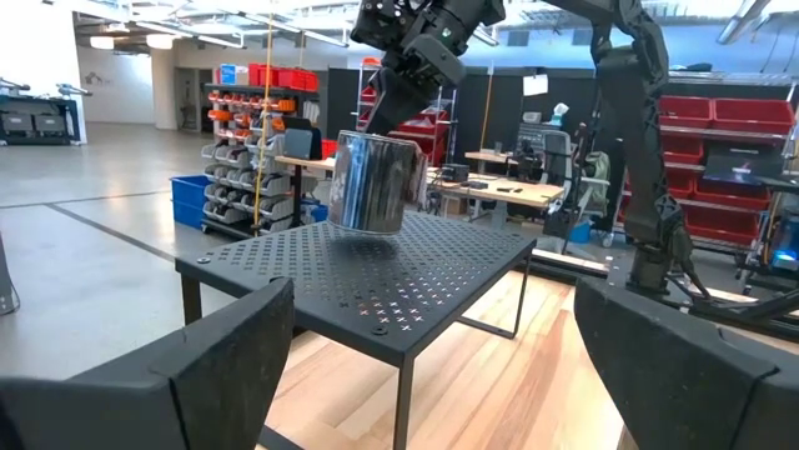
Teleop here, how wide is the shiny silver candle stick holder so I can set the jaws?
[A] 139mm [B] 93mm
B
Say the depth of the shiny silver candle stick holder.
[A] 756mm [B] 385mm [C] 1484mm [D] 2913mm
B
